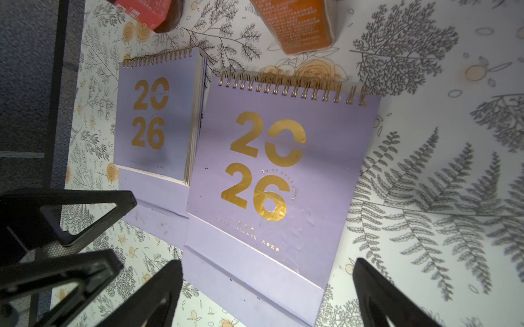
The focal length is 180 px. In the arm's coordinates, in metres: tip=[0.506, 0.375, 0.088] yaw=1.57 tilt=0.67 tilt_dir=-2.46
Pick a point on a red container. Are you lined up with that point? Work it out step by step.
Red container: at (141, 11)
Where the gripper would land if it went straight down: (301, 232)
Offset right in the image ≈ -0.168 m
Offset up in the image ≈ 0.212 m
Image right, in the arm's axes = (cos(yaw), sin(yaw)) = (cos(1.57), sin(1.57)) = (0.001, 1.000)
Image up, in the arm's axes = (-sin(yaw), cos(yaw)) = (-1.000, 0.001)
Move = offset right × image right + offset up × image up = -0.168 × (0.001, 1.000) + 0.212 × (-1.000, 0.001) = (-0.212, -0.168) m
New position = tip + move = (0.506, 0.375) + (-0.212, -0.168) = (0.294, 0.207) m
Length of the move = √((-0.212)² + (-0.168)²) = 0.270 m
Lined up (within 0.02 m)? 0.270 ≥ 0.02, so no
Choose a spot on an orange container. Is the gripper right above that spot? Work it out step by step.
Orange container: at (300, 25)
Where the gripper would land if it went straight down: (301, 232)
Offset right in the image ≈ 0.009 m
Offset up in the image ≈ 0.142 m
Image right, in the arm's axes = (cos(yaw), sin(yaw)) = (cos(1.57), sin(1.57)) = (0.001, 1.000)
Image up, in the arm's axes = (-sin(yaw), cos(yaw)) = (-1.000, 0.001)
Move = offset right × image right + offset up × image up = 0.009 × (0.001, 1.000) + 0.142 × (-1.000, 0.001) = (-0.142, 0.009) m
New position = tip + move = (0.506, 0.375) + (-0.142, 0.009) = (0.364, 0.384) m
Length of the move = √((-0.142)² + 0.009²) = 0.142 m
Lined up (within 0.02 m)? 0.142 ≥ 0.02, so no
